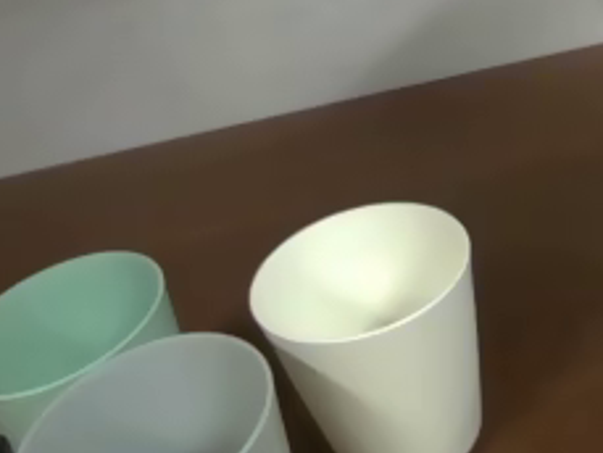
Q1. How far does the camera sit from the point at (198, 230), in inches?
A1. 20.9

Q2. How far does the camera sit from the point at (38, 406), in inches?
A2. 11.8

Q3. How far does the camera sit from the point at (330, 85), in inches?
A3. 24.7

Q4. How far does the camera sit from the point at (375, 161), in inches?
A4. 21.2

